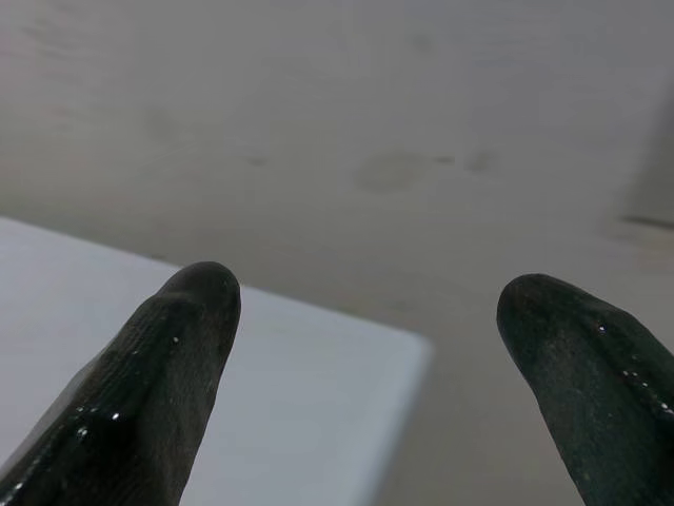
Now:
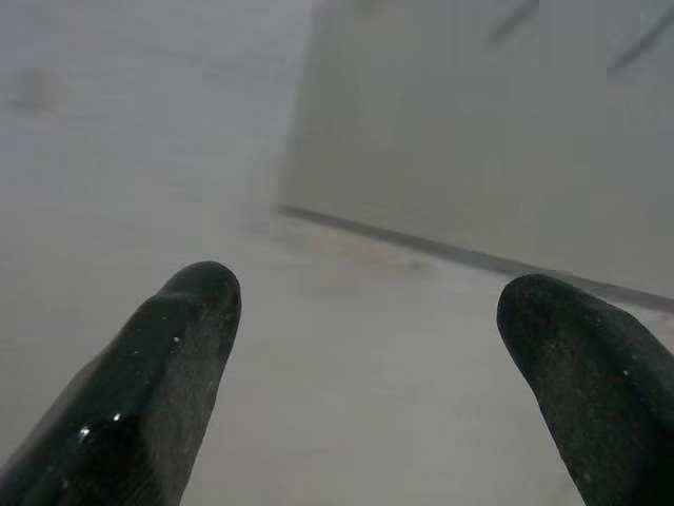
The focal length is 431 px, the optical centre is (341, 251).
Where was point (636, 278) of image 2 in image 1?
out of view
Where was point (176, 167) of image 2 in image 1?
[489, 193]
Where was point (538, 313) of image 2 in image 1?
on the gripper
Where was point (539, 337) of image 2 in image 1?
on the gripper
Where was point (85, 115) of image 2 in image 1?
[440, 168]
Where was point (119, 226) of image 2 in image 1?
[449, 229]
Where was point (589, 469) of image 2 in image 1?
on the gripper
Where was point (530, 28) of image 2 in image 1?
out of view
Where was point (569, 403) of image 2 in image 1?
on the gripper
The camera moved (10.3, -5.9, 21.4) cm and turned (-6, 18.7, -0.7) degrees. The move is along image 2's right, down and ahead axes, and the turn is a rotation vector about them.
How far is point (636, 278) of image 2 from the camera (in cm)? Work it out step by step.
Match in image 1: out of view, so can't triangulate
Depth by eye ≈ 27.5 cm
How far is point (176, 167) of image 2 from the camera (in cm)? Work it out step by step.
Match in image 1: (489, 193)
Lens distortion: small
Without the rotation = (489, 193) rotated by (6, -18.7, 0.7) degrees = (345, 151)
Shift in x = 345 − 176 = 169 px
Pixels from centre = 345 − 341 = 4 px
Depth = (focal length × move right − pixels from centre × move ahead) / shift = (431 × 10.3 − 4 × 21.4) / 169 = (4439.3 − 85.6) / 169 = 4353.7 / 169 = 25.8 cm
